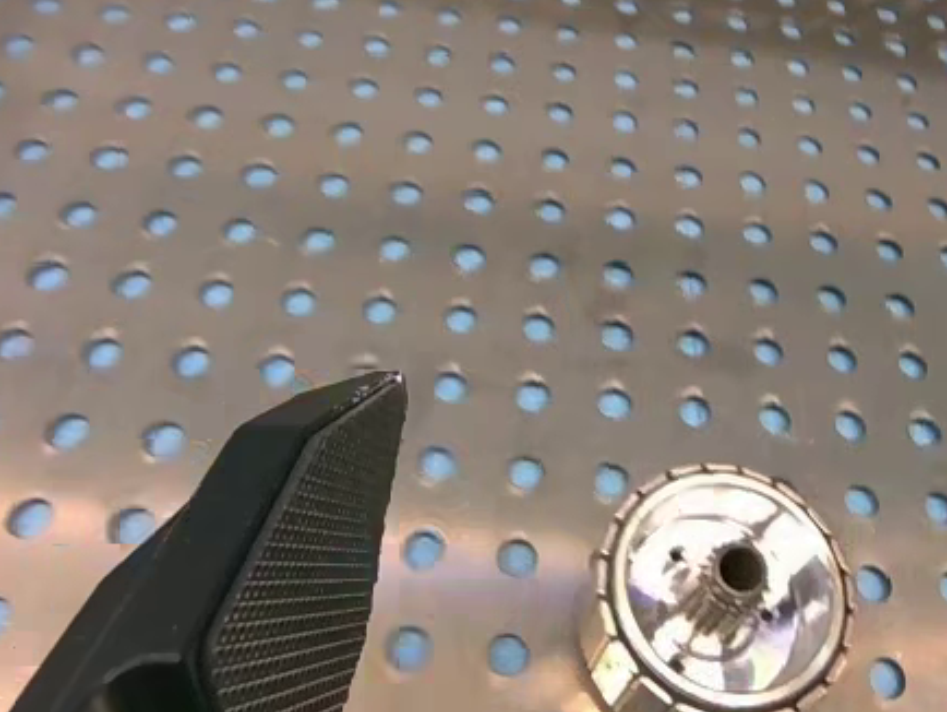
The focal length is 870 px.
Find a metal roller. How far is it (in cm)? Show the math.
Pixel: (721, 599)
Endpoints: (595, 589), (844, 633)
Apparent span = sqrt((844 - 595)^2 + (633 - 589)^2) = 253 px
True span ≈ 4.3 cm
Distance from the camera = focal length * true span / apparent span = 870 * 4.3 / 253 = 14.8 cm
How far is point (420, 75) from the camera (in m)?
0.26
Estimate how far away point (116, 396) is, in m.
0.19
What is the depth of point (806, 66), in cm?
29.3
